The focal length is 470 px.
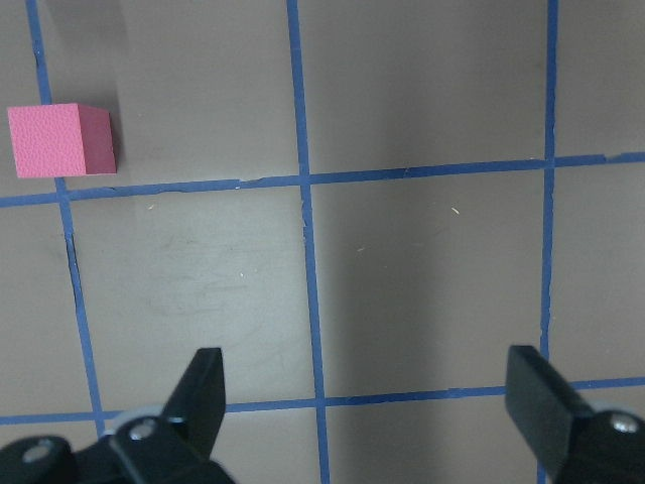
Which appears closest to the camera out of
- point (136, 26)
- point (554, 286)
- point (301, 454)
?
point (136, 26)

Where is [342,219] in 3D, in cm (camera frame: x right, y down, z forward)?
(1.1, -2.1, 46.9)

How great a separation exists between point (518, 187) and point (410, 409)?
25.9 centimetres

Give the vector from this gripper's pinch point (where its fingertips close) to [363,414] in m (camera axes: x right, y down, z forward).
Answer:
(0.024, 0.150, 0.350)

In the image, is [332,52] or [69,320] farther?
[69,320]

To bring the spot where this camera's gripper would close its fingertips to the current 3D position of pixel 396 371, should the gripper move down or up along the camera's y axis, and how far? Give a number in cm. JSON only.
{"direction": "down", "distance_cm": 10.1}

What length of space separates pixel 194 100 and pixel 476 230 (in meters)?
0.30

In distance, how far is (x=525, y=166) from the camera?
46.0 centimetres

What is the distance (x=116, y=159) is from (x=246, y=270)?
6.51 inches

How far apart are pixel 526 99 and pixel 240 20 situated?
10.97 inches

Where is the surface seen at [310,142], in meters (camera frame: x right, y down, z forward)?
(-0.019, -0.094, 0.455)

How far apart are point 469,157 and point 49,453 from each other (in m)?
0.43

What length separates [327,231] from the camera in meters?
0.47

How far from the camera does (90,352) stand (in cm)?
49.4

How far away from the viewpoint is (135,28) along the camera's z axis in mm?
435

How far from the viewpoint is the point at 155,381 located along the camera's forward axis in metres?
0.50

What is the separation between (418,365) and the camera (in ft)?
1.64

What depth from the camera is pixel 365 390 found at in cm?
50.4

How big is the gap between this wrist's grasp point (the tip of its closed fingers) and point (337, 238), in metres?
0.32

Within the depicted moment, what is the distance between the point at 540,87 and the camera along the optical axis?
447mm

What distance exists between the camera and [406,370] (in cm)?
50.0

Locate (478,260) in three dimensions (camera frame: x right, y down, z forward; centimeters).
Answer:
(14.9, 2.1, 47.8)

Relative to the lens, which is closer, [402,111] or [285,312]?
[402,111]

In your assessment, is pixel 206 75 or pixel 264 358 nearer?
pixel 206 75

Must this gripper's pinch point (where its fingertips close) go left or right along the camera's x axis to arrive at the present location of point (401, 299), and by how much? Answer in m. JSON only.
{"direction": "right", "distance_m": 0.061}

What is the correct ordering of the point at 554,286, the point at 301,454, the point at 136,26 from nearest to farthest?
the point at 136,26
the point at 554,286
the point at 301,454

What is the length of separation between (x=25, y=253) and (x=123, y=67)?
212 millimetres
